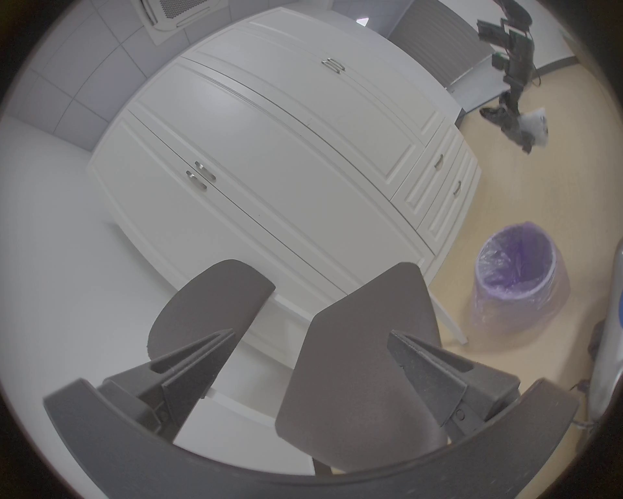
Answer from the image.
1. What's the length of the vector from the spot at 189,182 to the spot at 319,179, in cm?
The distance is about 48 cm.
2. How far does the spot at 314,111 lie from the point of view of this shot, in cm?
56 cm or so.
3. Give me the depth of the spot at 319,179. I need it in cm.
It's about 58 cm away.
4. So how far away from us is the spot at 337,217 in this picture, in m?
I'd estimate 0.60 m.
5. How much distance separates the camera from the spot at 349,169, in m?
Close to 0.60 m.
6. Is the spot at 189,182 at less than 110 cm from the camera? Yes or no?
Yes.
